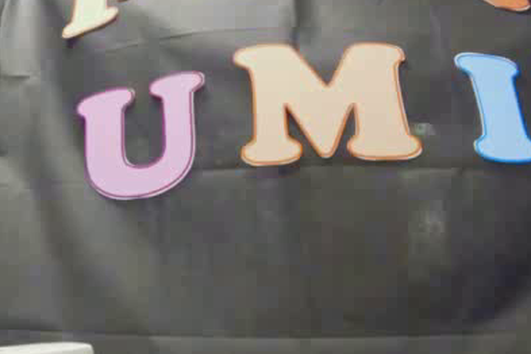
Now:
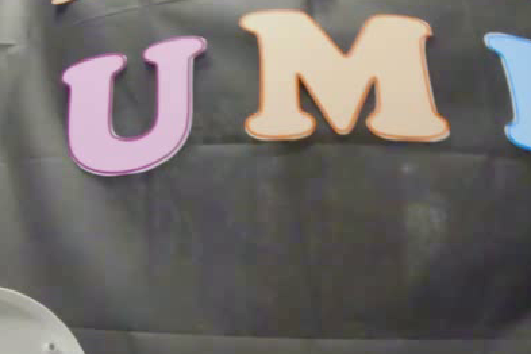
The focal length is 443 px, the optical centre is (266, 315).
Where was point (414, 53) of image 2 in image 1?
[389, 78]
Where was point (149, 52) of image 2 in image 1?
[154, 86]
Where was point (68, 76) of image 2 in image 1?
[82, 108]
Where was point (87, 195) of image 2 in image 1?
[105, 217]
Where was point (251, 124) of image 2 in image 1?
[247, 152]
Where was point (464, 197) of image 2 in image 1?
[438, 208]
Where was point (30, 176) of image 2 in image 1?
[52, 200]
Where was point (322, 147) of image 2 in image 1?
[309, 170]
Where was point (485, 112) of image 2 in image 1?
[456, 129]
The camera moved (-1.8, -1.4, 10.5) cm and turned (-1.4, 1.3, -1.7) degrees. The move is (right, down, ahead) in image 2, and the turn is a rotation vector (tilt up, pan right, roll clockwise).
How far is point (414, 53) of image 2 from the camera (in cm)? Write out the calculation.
Same point in image 1: (389, 78)
Lens distortion: too large to triangulate
Depth by eye: about 61.0 cm
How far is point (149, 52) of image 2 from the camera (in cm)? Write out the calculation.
Same point in image 1: (154, 86)
Lens distortion: too large to triangulate
Depth by eye: about 66.4 cm
